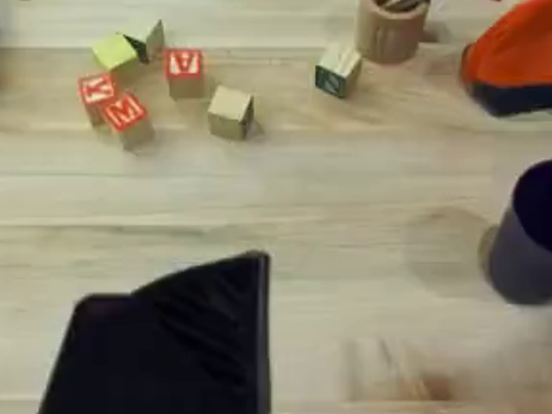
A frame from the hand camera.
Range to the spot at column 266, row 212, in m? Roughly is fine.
around 0.56 metres

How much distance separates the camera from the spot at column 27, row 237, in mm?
around 553 millimetres

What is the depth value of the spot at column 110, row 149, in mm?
around 593 millimetres

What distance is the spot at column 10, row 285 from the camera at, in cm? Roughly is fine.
around 53 centimetres

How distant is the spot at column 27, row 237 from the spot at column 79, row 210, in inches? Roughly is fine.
around 2 inches

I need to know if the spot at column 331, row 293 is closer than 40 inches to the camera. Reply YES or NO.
YES

